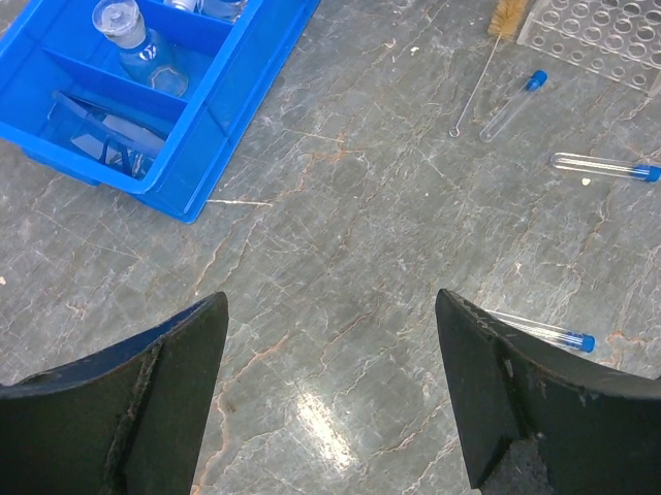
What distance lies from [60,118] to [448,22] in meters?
0.395

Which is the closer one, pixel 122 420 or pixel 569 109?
pixel 122 420

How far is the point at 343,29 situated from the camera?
1.358 feet

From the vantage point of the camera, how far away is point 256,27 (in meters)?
0.340

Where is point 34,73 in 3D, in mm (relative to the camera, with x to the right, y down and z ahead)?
(-274, -159, 364)

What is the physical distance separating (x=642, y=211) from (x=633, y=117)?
3.57 inches

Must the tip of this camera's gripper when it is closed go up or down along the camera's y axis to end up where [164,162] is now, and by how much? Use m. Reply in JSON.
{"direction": "up", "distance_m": 0.082}

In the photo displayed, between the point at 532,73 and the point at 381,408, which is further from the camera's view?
the point at 532,73

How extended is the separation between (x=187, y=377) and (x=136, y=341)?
0.019 metres

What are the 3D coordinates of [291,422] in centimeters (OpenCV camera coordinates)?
(-3.5, 13.6, 31.7)

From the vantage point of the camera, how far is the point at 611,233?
0.332m

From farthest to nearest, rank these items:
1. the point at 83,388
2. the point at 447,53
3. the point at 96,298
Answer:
the point at 447,53 > the point at 96,298 > the point at 83,388

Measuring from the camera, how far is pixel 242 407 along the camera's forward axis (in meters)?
0.324

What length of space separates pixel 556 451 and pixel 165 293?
34.4 centimetres

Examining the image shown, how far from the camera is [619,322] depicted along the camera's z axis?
1.028 feet

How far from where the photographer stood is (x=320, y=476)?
30.5cm

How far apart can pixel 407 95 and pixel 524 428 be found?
0.358 metres

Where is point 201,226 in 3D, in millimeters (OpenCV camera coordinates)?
(-123, -21, 369)

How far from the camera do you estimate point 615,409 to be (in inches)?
2.11

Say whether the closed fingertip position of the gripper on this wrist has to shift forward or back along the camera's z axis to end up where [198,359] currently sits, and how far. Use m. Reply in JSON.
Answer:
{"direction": "back", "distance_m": 0.033}

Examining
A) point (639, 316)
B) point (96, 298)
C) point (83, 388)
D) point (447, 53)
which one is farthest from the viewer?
point (447, 53)

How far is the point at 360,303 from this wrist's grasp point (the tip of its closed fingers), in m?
0.190

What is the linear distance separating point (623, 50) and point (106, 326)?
20.92 inches

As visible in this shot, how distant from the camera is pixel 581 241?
1.091ft

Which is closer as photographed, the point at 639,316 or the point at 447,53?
the point at 639,316

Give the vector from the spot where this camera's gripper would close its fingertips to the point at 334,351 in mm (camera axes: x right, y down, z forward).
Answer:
(0, 64, 179)

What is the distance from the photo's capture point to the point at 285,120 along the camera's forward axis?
391 mm
